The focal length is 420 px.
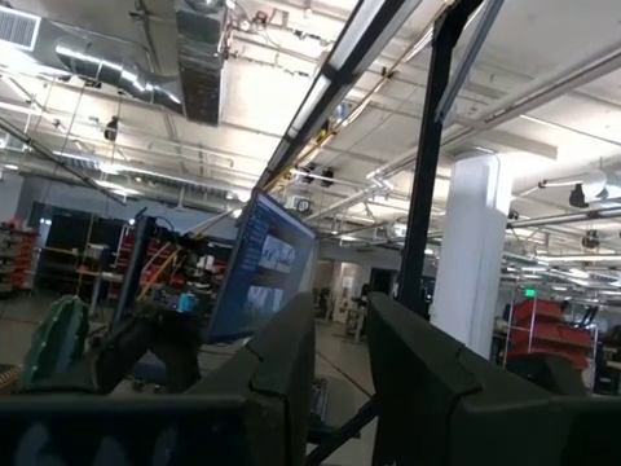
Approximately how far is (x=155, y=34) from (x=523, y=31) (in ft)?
8.403

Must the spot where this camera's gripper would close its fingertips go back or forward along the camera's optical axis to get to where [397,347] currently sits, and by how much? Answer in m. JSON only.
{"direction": "back", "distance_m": 0.032}

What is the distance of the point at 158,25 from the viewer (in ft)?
10.039

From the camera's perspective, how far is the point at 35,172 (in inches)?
197.91

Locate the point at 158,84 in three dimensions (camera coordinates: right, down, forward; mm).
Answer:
(-1259, -1225, 3443)

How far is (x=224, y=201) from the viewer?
5633mm

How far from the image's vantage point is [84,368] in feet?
1.376

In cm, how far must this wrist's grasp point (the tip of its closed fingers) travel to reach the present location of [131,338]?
43.3

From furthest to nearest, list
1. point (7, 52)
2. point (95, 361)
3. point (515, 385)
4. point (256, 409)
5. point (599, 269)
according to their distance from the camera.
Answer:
point (599, 269) → point (7, 52) → point (95, 361) → point (515, 385) → point (256, 409)

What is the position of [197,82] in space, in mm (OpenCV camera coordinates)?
(-861, -1144, 3170)

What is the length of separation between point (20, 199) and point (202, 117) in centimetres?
288.0

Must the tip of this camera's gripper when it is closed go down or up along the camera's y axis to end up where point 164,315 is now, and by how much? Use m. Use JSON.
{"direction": "down", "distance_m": 0.085}

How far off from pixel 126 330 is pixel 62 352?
0.459ft

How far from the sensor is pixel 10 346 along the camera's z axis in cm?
376.2

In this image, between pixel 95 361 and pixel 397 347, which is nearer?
pixel 397 347

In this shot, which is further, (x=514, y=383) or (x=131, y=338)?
(x=131, y=338)

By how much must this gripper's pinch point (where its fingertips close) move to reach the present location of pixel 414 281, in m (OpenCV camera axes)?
(0.196, 0.076, 0.720)

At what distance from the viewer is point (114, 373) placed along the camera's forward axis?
0.431 meters

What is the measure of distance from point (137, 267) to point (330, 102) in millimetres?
1579

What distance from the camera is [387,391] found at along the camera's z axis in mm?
84

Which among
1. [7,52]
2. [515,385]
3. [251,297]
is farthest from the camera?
[7,52]

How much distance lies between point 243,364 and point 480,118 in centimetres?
383.5

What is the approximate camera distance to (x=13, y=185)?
493.0cm

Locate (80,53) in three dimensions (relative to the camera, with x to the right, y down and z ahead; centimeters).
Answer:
(-173.9, -135.6, 312.9)

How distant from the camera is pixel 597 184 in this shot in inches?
163.83

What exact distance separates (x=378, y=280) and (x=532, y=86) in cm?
288.9

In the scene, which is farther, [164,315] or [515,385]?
[164,315]
